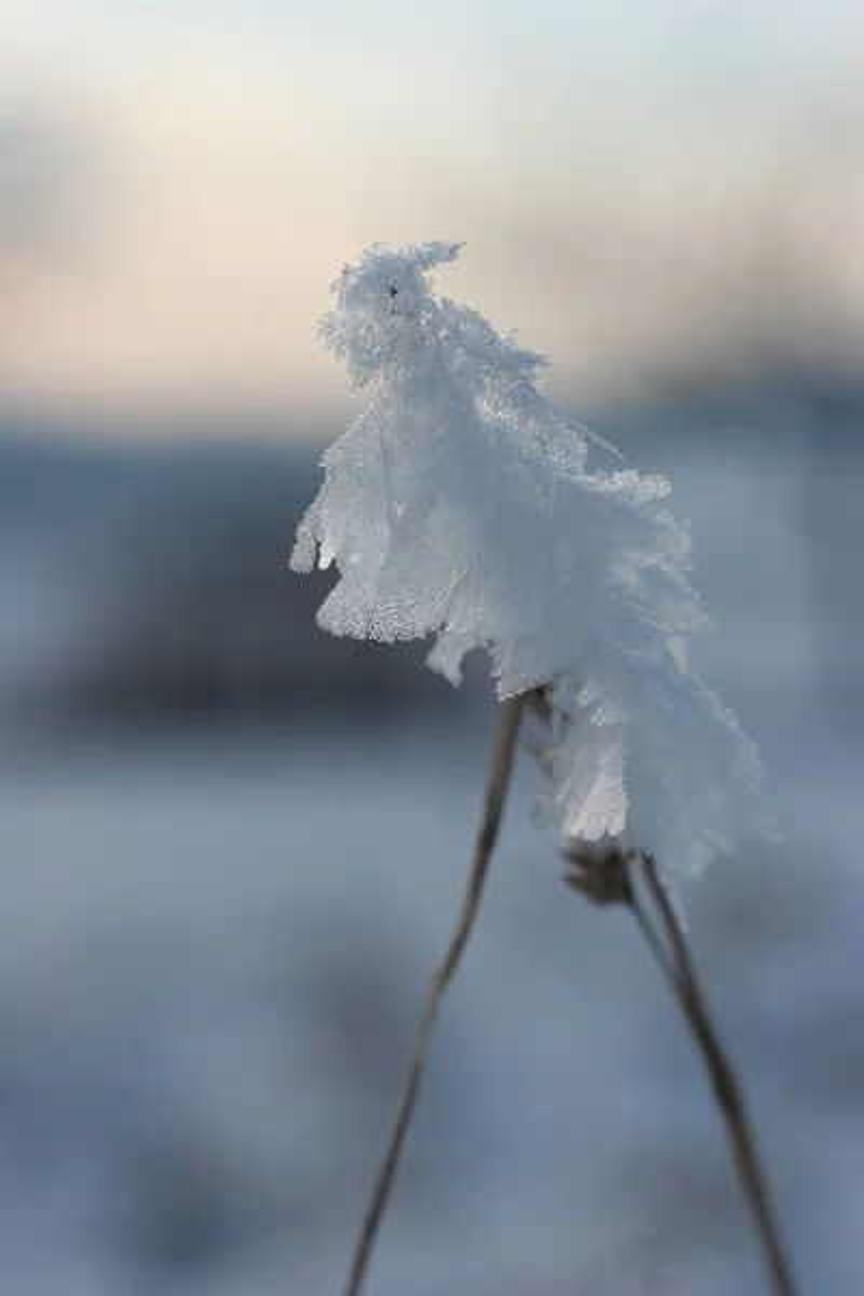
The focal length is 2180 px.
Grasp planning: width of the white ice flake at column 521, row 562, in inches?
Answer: Somewhere near 0.9 in.
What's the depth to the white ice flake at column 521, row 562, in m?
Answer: The white ice flake at column 521, row 562 sits about 0.130 m away.
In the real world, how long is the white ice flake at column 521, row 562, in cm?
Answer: Roughly 4.2 cm.
